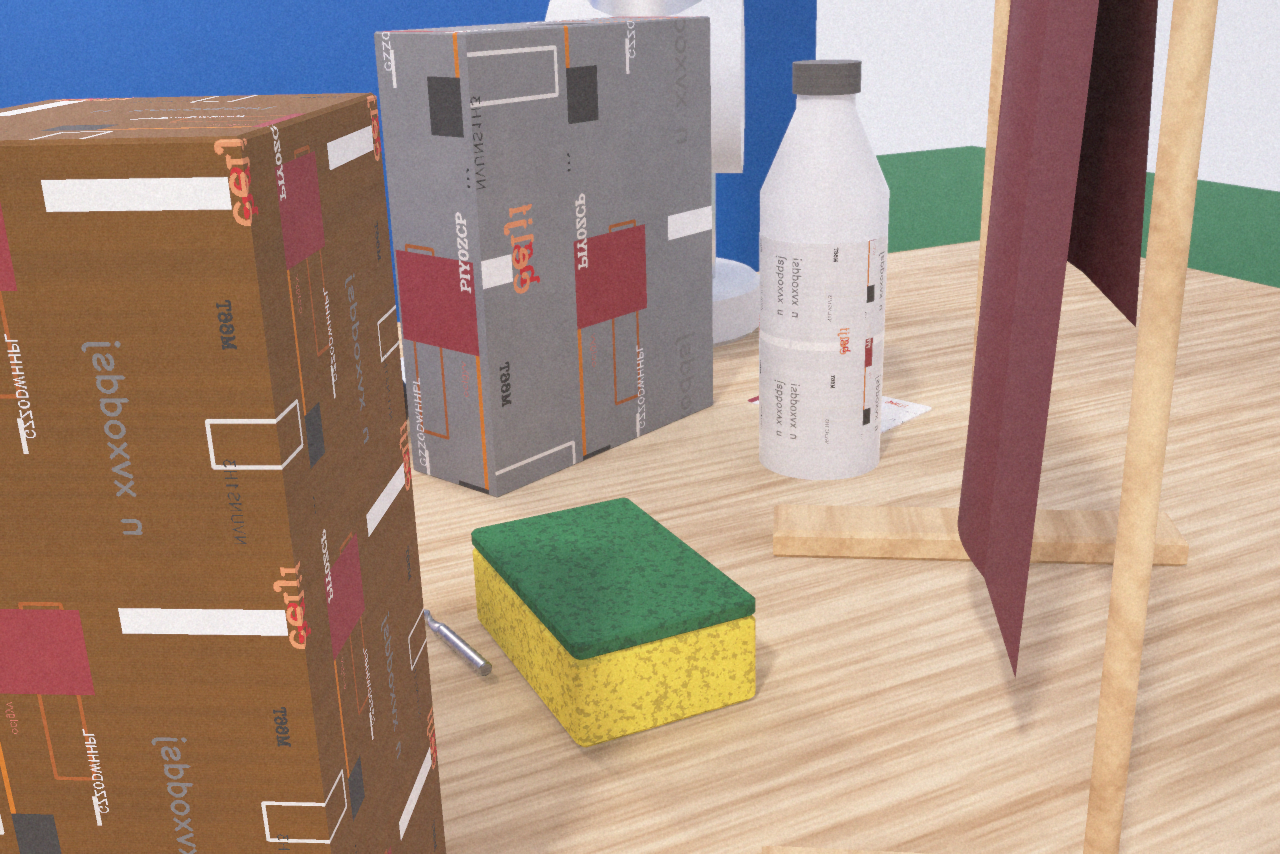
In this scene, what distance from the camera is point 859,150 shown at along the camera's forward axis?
1.829 ft

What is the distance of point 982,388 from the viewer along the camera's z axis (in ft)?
1.338

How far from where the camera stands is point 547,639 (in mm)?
401

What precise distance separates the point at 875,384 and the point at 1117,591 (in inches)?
12.51

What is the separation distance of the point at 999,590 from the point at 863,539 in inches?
5.28

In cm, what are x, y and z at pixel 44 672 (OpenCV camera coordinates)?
(-10.5, 4.3, 22.7)

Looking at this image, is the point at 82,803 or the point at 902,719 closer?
the point at 82,803

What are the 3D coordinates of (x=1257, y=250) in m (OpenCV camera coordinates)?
(1.934, -0.553, 4.011)

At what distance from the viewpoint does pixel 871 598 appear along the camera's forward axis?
0.482 m

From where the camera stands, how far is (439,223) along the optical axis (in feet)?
1.832

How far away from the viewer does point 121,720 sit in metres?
0.229

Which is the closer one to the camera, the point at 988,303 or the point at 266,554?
the point at 266,554

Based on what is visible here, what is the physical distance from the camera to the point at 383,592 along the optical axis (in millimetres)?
269

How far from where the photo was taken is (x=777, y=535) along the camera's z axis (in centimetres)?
51.3

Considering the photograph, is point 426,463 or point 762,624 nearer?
point 762,624

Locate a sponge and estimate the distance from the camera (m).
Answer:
[614, 619], 0.393 m

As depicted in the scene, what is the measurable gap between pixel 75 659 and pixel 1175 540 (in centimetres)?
40.9

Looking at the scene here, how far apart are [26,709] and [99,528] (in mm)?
41
